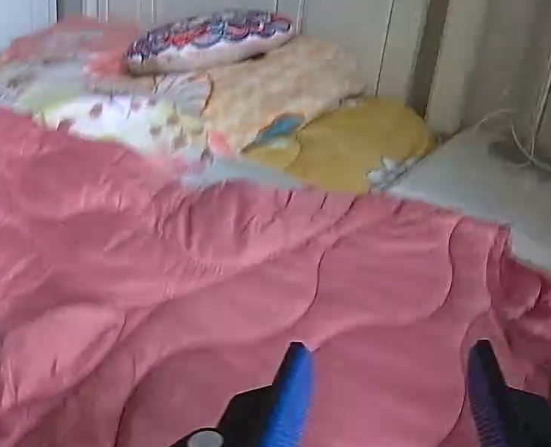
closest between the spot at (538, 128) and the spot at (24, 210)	The spot at (24, 210).
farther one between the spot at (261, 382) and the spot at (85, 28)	The spot at (85, 28).
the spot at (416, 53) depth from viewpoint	101 cm.
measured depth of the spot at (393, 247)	33 cm.
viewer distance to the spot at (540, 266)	60 cm.
